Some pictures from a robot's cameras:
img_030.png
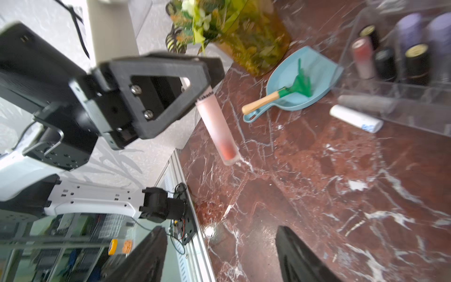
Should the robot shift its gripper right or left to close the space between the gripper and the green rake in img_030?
right
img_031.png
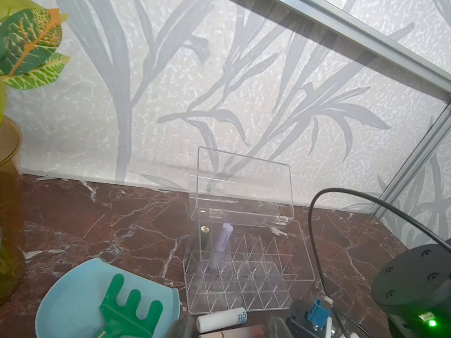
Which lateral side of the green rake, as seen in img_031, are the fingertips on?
right
